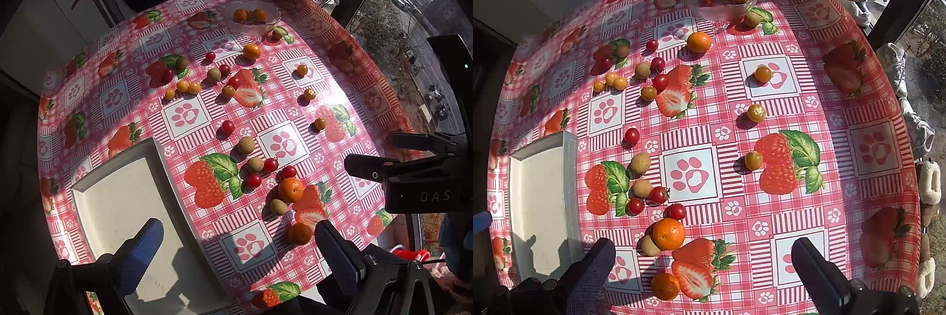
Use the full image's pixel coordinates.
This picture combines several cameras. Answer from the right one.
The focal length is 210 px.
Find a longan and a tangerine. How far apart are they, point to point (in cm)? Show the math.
Longan: pixel (650, 245), depth ~ 24.6 cm
Tangerine: pixel (668, 233), depth ~ 23.3 cm
Difference in the image plane ~ 3.2 cm
Depth difference = 24.6 - 23.3 = 1.3 cm
Straight-line distance = sqrt(difference in the image plane**2 + depth difference**2) = sqrt(3.2**2 + 1.3**2) = 3.5 cm
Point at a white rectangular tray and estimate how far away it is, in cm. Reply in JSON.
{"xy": [538, 200], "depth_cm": 31.6}
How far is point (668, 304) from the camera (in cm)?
25.6
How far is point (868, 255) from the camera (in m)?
0.206
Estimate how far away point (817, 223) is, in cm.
23.1
